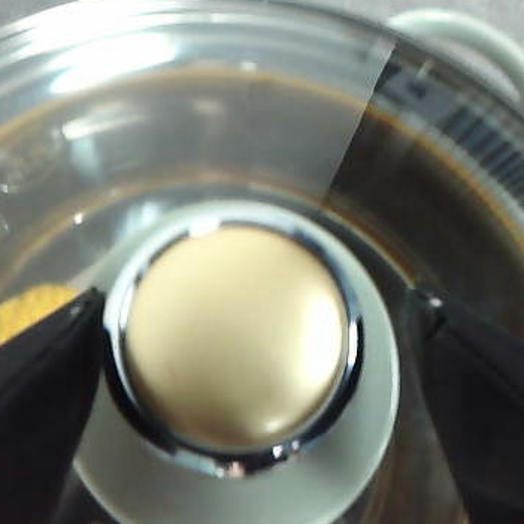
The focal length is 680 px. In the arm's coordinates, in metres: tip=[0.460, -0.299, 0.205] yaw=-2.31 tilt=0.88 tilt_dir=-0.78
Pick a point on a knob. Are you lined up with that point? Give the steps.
Knob: at (235, 335)
Spot straight below the gripper: (256, 308)
Error right in the picture ≈ -0.005 m
Error up in the picture ≈ -0.008 m
Picture right, in the arm's axes = (cos(yaw), sin(yaw)) = (cos(-2.31), sin(-2.31)) = (-0.674, -0.739)
Picture up, in the arm's axes = (-sin(yaw), cos(yaw)) = (0.739, -0.674)
Move = error right × picture right + error up × picture up = -0.005 × (-0.674, -0.739) + (-0.008) × (0.739, -0.674) = (-0.003, 0.009) m
Goal = tip + move = (0.460, -0.299) + (-0.003, 0.009) = (0.457, -0.290) m
Distance to move = √((-0.003)² + 0.009²) = 0.009 m
Lined up (within 0.02 m)? 0.009 < 0.02, so yes
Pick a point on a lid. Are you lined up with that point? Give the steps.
Lid: at (218, 97)
Spot straight below the gripper: (256, 308)
Error right in the picture ≈ -0.011 m
Error up in the picture ≈ 0.093 m
Picture right, in the arm's axes = (cos(yaw), sin(yaw)) = (cos(-2.31), sin(-2.31)) = (-0.674, -0.739)
Picture up, in the arm's axes = (-sin(yaw), cos(yaw)) = (0.739, -0.674)
Move = error right × picture right + error up × picture up = -0.011 × (-0.674, -0.739) + 0.093 × (0.739, -0.674) = (0.076, -0.055) m
Goal = tip + move = (0.460, -0.299) + (0.076, -0.055) = (0.536, -0.354) m
Distance to move = √(0.076² + (-0.055)²) = 0.094 m
Lined up (within 0.02 m)? 0.094 ≥ 0.02, so no
